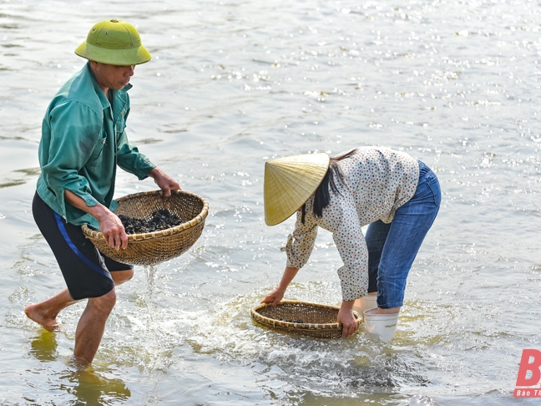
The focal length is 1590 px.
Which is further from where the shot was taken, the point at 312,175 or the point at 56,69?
the point at 56,69

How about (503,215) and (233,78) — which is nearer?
(503,215)

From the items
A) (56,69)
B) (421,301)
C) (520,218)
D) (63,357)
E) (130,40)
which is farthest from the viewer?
(56,69)

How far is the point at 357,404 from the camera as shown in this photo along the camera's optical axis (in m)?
8.68

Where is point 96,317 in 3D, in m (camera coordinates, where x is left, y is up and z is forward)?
(0.93, -0.62, 8.52)

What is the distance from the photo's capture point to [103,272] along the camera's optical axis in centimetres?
831

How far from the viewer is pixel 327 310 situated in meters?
10.4

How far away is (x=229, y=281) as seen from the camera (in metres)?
11.8

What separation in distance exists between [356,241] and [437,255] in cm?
459

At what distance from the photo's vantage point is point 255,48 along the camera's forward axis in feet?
81.0

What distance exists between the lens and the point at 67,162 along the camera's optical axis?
766cm

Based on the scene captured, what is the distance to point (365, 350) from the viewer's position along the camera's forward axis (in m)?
9.58

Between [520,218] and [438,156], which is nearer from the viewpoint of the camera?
[520,218]

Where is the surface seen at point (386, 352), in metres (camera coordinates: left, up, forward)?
(-0.71, -0.91, 9.68)

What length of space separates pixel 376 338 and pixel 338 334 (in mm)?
227

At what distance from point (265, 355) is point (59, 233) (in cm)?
195

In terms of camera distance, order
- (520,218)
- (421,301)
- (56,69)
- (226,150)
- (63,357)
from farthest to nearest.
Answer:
(56,69) > (226,150) > (520,218) > (421,301) > (63,357)

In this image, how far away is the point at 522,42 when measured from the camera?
26.5 metres

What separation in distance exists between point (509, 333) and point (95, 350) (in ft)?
9.56

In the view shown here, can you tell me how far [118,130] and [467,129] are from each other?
10562 millimetres

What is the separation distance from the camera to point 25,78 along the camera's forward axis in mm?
20391

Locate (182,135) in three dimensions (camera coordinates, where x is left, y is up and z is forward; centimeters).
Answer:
(96, 73, 1736)

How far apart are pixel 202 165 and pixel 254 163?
63 centimetres
